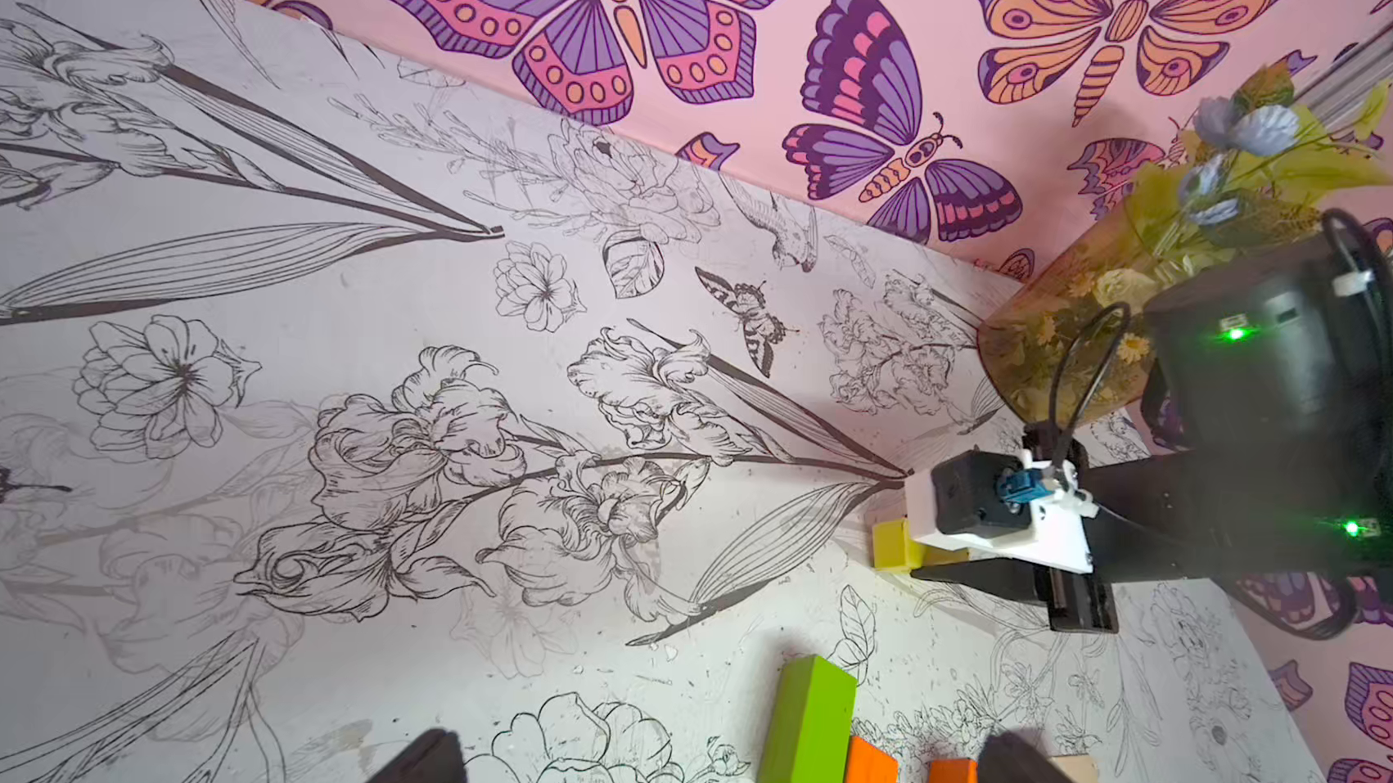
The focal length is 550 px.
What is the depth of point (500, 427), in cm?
29.0
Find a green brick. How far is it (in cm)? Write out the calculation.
Position in the image: (802, 756)
Edge pixels: (770, 725), (849, 741)
Size in the image = √((849 − 770)² + (741 − 725)²) = 81 px
Actual size ≈ 3.9 cm
Distance from the camera = focal length × actual size / size in the image = 550 × 3.9 / 81 = 26.5 cm
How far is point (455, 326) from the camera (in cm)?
30.4
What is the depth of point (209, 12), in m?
0.31
